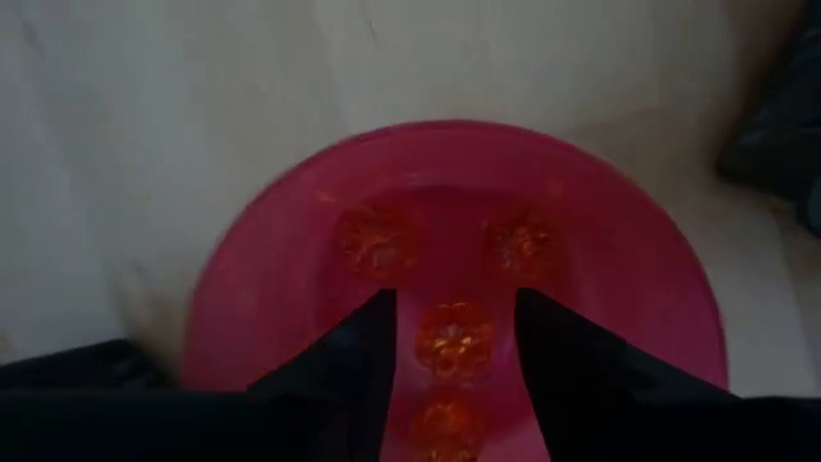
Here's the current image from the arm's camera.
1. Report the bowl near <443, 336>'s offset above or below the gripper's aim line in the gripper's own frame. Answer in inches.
down by 0.8
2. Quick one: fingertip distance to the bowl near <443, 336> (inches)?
1.1
